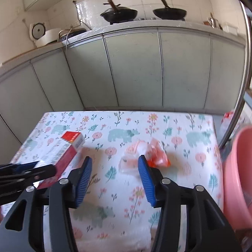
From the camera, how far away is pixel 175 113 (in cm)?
26.5

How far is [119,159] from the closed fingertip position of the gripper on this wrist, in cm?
8.8

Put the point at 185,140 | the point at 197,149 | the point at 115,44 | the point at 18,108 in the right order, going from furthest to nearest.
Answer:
the point at 115,44 > the point at 18,108 > the point at 185,140 > the point at 197,149

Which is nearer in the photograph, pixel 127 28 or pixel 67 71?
pixel 127 28

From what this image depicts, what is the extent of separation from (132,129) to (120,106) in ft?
2.836

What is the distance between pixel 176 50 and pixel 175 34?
0.404ft

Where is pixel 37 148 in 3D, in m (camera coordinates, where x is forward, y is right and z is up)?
(0.259, -0.241, -0.062)

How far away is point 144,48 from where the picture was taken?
27.96 inches

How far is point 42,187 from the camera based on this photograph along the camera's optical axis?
0.123m

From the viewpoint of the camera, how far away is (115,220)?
5.20 inches

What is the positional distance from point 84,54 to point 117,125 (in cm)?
83.6

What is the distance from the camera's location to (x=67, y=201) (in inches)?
2.24

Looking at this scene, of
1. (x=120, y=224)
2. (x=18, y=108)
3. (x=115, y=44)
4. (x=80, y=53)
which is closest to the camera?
(x=120, y=224)

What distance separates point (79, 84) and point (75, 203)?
1.117 meters

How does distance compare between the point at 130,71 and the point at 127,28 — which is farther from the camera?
the point at 130,71

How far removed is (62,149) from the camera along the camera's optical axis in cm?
18.1

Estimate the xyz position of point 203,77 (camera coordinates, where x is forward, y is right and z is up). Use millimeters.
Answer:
(731, 616, 377)

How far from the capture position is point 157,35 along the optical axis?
2.042ft

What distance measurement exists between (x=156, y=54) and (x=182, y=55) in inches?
7.51

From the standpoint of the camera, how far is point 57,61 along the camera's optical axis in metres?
0.737

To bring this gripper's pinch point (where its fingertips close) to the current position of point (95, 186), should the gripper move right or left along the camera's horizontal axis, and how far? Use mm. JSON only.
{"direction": "left", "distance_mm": 39}

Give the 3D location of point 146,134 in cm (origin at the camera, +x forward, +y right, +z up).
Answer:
(24.8, 4.3, -1.8)

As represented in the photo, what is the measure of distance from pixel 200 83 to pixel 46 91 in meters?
1.171

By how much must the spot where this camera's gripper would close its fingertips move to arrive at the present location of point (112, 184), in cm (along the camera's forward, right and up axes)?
(5.0, -0.9, -5.7)

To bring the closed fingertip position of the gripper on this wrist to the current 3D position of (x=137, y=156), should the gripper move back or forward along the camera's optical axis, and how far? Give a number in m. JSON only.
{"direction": "forward", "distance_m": 0.042}

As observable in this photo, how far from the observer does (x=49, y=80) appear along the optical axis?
0.697m
